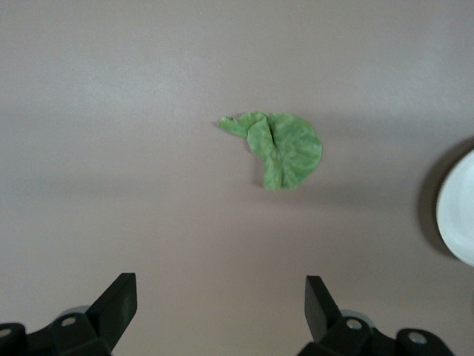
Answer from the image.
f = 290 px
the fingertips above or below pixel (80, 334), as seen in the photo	above
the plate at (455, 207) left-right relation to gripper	right
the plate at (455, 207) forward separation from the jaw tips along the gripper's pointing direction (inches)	9.7
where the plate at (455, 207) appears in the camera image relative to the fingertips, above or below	above
